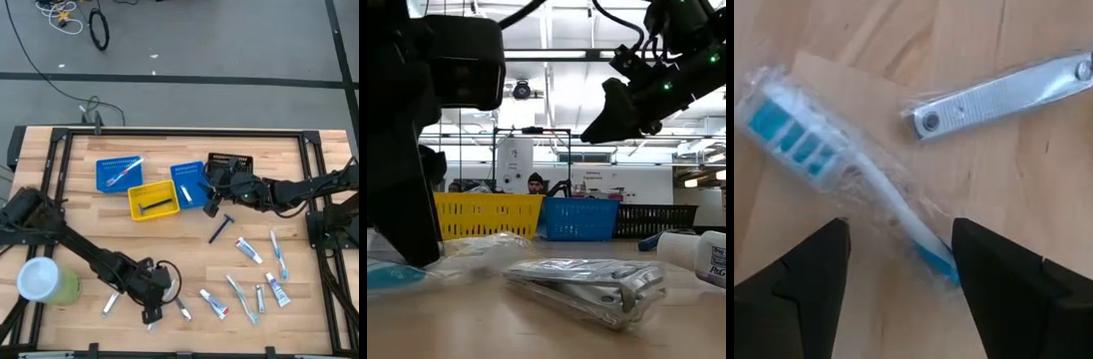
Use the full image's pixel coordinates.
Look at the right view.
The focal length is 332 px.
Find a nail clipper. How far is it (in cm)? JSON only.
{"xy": [1003, 91], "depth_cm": 12.0}
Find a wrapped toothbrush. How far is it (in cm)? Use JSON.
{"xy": [838, 163], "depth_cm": 10.1}
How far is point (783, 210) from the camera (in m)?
0.101
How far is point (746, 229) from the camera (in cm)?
9.8
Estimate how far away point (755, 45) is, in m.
0.102
